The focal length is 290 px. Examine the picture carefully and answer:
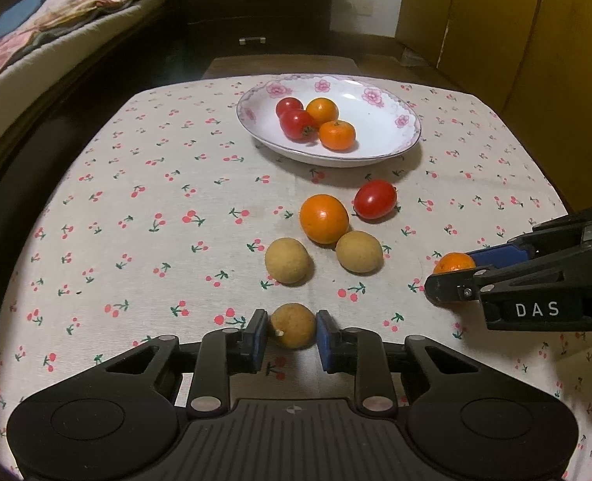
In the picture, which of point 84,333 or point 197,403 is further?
point 84,333

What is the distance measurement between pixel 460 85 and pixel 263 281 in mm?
1098

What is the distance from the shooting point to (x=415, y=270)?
202 mm

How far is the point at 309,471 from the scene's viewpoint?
0.040 m

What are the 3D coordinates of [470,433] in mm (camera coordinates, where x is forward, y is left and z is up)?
(43, -37, -40)

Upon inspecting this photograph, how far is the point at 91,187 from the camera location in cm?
23.8

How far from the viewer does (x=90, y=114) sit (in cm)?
36.6

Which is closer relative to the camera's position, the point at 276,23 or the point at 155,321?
the point at 155,321

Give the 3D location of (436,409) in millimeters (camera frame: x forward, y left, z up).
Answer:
(53, -33, -38)

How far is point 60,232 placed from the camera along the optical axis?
0.204m

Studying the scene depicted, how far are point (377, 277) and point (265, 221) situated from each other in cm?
9.3

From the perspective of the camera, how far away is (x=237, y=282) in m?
0.190

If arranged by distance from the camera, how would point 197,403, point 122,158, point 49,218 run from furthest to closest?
point 122,158 > point 49,218 > point 197,403

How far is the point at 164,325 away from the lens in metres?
0.168

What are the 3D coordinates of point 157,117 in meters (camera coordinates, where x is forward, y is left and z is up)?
(0.324, 0.178, 0.161)

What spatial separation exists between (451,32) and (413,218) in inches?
42.54

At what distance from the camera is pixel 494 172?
11.04 inches

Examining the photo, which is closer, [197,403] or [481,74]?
[197,403]

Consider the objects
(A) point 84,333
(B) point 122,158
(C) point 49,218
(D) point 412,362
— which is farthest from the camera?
(B) point 122,158

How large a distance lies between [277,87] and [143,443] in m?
0.355

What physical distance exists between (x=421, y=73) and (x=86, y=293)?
4.631 ft

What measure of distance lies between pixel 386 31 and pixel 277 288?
62.09 inches

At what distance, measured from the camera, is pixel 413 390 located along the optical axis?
0.078 m
